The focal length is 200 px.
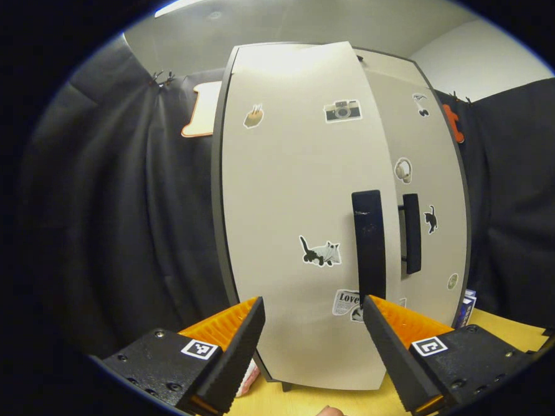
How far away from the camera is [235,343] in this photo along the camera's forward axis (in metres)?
0.079

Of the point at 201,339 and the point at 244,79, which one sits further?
the point at 244,79

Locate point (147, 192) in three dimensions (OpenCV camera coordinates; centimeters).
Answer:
(-46.6, -6.6, 60.1)

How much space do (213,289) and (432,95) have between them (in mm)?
965

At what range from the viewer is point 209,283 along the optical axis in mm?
658

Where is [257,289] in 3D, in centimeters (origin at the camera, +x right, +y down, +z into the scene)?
(-3.2, 13.2, 26.3)

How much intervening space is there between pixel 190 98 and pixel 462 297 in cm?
116.5

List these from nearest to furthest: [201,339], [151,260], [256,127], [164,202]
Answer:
1. [201,339]
2. [256,127]
3. [151,260]
4. [164,202]

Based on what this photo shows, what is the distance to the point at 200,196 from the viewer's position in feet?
2.166

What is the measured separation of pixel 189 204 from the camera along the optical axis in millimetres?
660

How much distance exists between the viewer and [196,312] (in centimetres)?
62.8

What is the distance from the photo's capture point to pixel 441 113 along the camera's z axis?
0.294m

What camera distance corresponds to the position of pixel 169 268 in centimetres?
60.1

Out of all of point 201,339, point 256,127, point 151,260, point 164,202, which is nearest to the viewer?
point 201,339

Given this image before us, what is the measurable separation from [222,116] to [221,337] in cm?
34.9

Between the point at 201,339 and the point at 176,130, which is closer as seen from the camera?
the point at 201,339

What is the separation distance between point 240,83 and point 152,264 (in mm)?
635

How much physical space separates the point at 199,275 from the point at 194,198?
31.0 cm

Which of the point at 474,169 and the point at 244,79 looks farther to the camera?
the point at 474,169

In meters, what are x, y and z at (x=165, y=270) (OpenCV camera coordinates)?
(-0.404, 0.238, 0.590)

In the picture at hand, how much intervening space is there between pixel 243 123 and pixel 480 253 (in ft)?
3.971

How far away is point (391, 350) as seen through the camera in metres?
0.064

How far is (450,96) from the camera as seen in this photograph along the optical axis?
62.7cm
